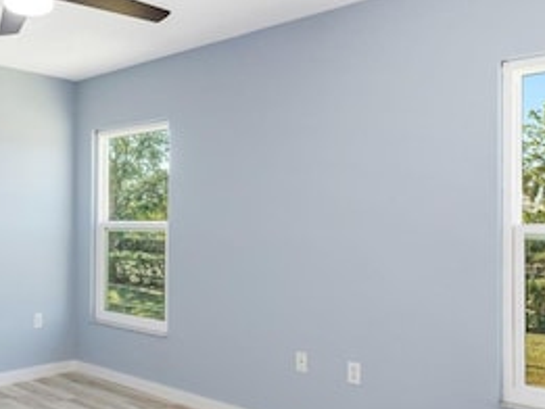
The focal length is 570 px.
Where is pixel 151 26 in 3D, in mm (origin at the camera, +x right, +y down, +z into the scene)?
(-799, -1148, 3648)

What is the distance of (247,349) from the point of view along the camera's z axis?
383 cm

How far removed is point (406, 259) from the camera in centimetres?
330

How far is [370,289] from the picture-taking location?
3.41 m

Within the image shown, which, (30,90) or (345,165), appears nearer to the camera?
(345,165)

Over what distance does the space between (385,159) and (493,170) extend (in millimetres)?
540

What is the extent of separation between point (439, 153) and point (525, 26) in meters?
0.67

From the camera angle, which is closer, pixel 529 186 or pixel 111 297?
pixel 529 186

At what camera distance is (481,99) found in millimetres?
3164

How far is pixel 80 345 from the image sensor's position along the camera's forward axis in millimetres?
4791

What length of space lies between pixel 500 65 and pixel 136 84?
2597 mm

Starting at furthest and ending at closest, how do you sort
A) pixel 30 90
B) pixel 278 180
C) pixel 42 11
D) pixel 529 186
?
pixel 30 90, pixel 278 180, pixel 529 186, pixel 42 11

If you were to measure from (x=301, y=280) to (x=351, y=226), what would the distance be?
46 centimetres

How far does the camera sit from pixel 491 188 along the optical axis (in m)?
3.11

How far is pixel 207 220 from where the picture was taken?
4100 millimetres

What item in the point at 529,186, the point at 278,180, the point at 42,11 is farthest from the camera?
the point at 278,180

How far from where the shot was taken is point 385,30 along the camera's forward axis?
3.46 m

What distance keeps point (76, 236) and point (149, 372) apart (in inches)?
56.8

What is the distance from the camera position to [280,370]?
368cm

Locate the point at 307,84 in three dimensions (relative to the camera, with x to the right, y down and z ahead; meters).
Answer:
(0.17, -0.73, 3.71)

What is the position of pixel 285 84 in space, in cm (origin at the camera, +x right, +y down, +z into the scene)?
(4, -76, 380)

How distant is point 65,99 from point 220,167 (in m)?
1.82

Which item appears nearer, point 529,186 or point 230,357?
point 529,186
